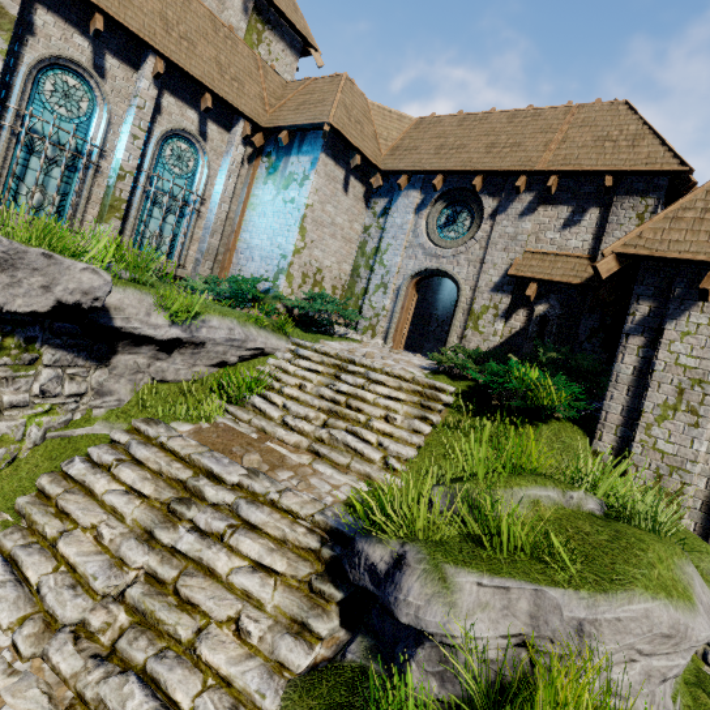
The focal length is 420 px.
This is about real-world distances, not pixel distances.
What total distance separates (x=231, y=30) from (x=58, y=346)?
42.8 ft

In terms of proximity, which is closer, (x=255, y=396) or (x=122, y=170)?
(x=255, y=396)

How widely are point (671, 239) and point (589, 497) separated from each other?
5.20m

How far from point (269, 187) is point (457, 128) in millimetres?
7009

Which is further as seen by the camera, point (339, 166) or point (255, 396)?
point (339, 166)

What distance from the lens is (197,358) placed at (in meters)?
8.98

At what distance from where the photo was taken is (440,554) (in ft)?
13.0

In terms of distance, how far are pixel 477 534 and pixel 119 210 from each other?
455 inches

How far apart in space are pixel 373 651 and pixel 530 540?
6.45 ft

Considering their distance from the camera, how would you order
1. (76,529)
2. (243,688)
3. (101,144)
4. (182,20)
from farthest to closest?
(182,20)
(101,144)
(76,529)
(243,688)

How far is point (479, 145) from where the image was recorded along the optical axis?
515 inches

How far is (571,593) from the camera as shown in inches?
139

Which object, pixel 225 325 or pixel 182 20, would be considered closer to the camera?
pixel 225 325

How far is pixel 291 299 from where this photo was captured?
1212cm

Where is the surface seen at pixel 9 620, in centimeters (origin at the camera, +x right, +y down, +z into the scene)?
(-364, 278, 468)

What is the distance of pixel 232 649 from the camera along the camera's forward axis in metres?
4.56

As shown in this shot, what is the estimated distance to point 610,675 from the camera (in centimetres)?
314

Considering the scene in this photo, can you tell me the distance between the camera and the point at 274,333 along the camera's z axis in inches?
423

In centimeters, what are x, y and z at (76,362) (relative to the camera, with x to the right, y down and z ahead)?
(-481, 9, 738)

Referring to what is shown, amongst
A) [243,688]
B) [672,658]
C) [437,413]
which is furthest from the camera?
[437,413]

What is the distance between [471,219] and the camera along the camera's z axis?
1290 cm

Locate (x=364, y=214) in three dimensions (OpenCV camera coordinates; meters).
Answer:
(0.37, -5.19, 15.03)

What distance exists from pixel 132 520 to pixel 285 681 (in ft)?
9.56
